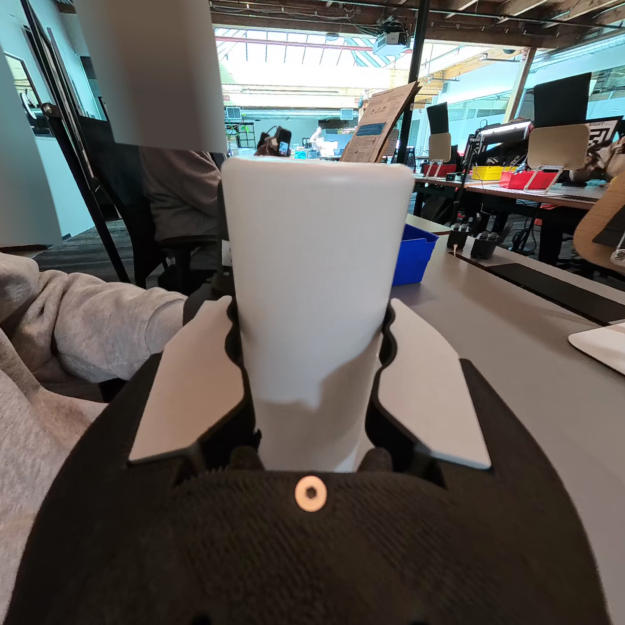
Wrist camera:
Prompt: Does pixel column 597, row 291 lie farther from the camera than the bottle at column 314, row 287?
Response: yes

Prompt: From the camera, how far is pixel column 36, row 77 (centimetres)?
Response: about 339.1 centimetres

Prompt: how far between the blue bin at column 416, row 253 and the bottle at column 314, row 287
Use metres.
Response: about 0.489 metres

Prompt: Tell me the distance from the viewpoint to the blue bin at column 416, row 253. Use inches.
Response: about 20.5 inches

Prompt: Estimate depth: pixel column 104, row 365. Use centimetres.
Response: about 31.6 centimetres

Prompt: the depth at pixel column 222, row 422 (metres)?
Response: about 0.067 metres

